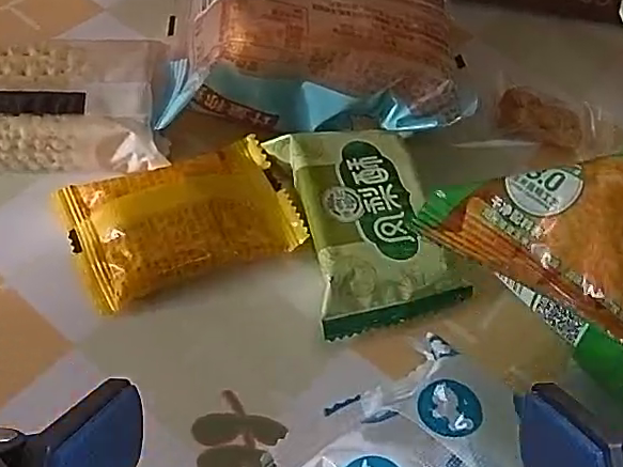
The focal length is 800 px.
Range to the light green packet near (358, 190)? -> around 24.8 cm
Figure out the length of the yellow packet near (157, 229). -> around 6.7 cm
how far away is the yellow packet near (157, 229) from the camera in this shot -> around 22.9 cm
